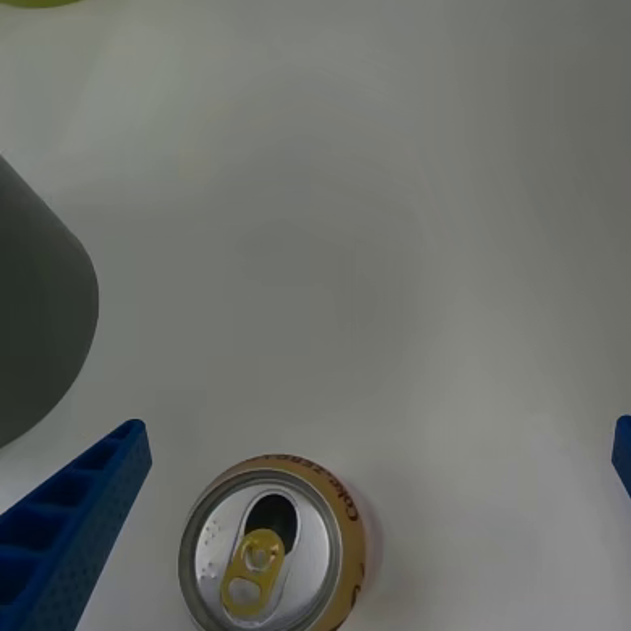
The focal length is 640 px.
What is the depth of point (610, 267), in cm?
37.1
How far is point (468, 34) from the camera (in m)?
0.44
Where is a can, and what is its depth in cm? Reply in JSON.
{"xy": [267, 555], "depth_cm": 20.3}
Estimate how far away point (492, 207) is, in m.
0.39
